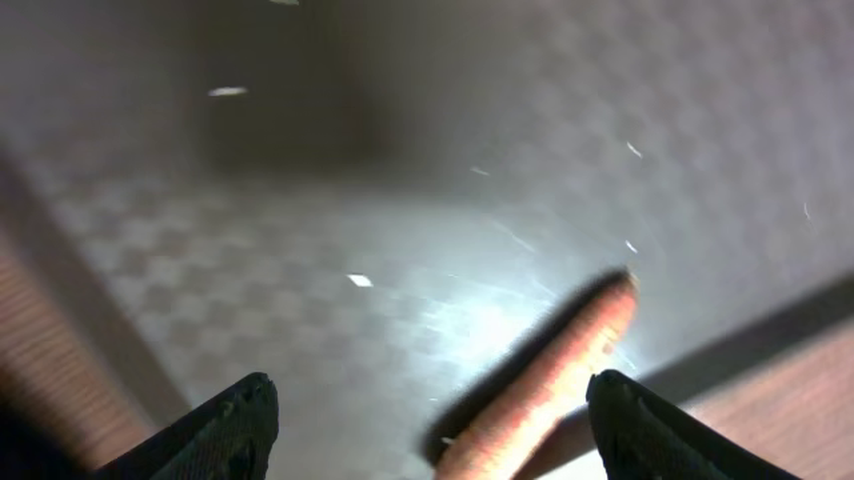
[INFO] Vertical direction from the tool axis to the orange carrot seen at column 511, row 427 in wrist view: down
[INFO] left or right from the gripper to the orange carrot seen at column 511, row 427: right
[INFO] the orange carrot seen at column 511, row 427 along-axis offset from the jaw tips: 5.8 centimeters
